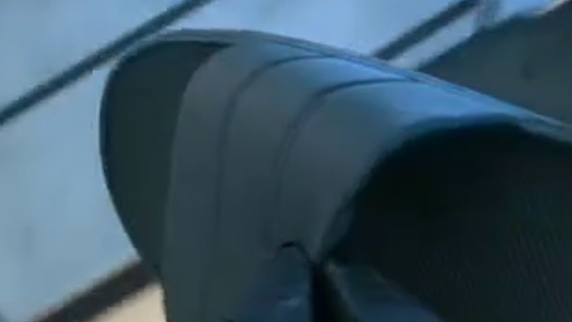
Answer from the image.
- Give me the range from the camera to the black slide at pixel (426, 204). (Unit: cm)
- 14.2 centimeters
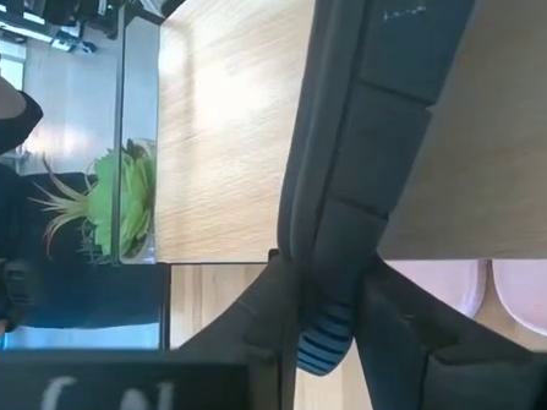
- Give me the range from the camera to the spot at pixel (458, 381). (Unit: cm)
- 5.4 centimeters
